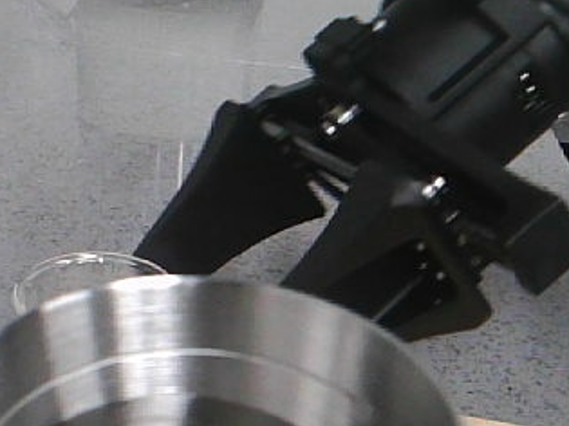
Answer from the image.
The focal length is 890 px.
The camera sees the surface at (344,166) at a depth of 31 centimetres.
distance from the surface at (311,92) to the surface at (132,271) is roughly 10 centimetres
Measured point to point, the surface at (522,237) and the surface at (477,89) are 6 centimetres apart.
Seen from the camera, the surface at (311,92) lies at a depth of 32 centimetres.
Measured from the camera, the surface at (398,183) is 24 centimetres away.
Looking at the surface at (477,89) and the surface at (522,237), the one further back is the surface at (477,89).
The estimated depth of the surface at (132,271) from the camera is 35 centimetres.
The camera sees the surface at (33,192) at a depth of 49 centimetres.
